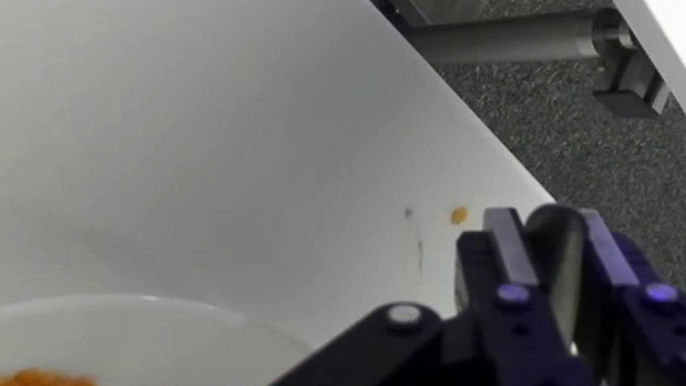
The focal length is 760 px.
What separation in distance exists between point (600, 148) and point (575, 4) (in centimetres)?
34.3

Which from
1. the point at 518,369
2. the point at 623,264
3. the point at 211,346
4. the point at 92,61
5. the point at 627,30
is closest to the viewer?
the point at 518,369

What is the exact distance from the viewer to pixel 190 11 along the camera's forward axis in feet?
0.60

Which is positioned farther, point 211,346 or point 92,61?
point 211,346

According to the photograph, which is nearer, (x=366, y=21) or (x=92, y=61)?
(x=92, y=61)

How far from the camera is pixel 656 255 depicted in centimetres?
170.2

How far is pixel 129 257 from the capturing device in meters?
0.18

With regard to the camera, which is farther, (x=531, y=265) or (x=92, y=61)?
(x=92, y=61)

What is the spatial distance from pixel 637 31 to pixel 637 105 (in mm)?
78

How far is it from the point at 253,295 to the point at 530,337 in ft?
0.34

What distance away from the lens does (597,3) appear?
1384 millimetres

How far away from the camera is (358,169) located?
0.21m

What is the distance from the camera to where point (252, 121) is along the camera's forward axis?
19.4 cm

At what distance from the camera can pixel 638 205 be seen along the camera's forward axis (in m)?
1.65

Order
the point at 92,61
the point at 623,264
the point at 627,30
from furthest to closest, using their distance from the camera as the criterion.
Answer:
the point at 627,30 > the point at 92,61 > the point at 623,264

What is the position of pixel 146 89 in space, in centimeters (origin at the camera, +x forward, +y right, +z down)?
(18.0, -4.6, -2.4)

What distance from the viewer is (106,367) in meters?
0.18

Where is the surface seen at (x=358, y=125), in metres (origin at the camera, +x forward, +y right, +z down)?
(0.210, 0.005, -0.019)

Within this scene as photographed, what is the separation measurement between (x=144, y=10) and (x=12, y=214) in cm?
5.4

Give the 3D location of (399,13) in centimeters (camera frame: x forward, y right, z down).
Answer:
(97.7, 7.5, -23.3)

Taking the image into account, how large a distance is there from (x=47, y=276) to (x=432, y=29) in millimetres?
626

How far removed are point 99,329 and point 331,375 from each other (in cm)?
9.1

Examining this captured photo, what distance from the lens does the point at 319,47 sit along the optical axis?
202mm
